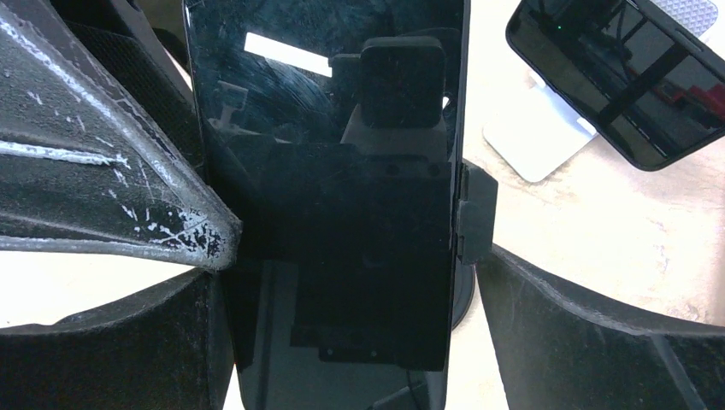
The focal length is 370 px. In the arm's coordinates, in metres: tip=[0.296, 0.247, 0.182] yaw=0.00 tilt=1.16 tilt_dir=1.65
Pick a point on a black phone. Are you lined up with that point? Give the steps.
Black phone: pixel (615, 55)
Going straight down, the gripper lands at: (365, 248)
Offset right in the image ≈ 0.146 m
Offset up in the image ≈ 0.132 m
Image right, in the arm's axes = (cos(yaw), sin(yaw)) = (cos(0.00), sin(0.00)) = (1.000, 0.000)
Image up, in the arm's axes = (-sin(yaw), cos(yaw)) = (0.000, 1.000)
Move = offset right × image right + offset up × image up = 0.146 × (1.000, 0.000) + 0.132 × (0.000, 1.000) = (0.146, 0.132) m
Goal = tip + move = (0.296, 0.247) + (0.146, 0.132) = (0.442, 0.379) m
Distance to move = √(0.146² + 0.132²) = 0.197 m
Lined up (within 0.02 m)? 0.197 ≥ 0.02, so no
